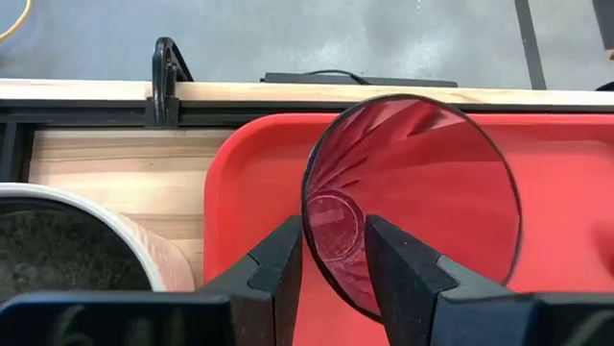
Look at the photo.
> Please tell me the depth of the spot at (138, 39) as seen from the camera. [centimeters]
Somewhere near 111.2 cm.
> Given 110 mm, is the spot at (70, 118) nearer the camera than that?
No.
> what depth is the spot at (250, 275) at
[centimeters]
6.4 cm, roughly.
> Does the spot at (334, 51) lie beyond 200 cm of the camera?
No.
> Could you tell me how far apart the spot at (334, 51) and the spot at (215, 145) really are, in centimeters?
Somewhere around 112.3 cm.
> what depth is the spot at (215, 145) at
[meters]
Depth: 0.266 m.
